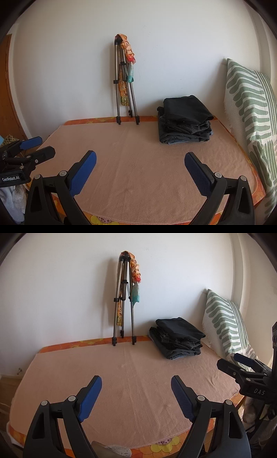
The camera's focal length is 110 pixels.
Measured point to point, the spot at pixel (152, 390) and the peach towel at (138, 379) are 67 millimetres apart.
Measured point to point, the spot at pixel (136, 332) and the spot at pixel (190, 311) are 436 millimetres apart.
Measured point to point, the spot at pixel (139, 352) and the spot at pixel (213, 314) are 607 millimetres apart.
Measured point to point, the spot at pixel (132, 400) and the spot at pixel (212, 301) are 820 millimetres apart.
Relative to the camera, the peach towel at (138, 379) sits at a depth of 384 millimetres.
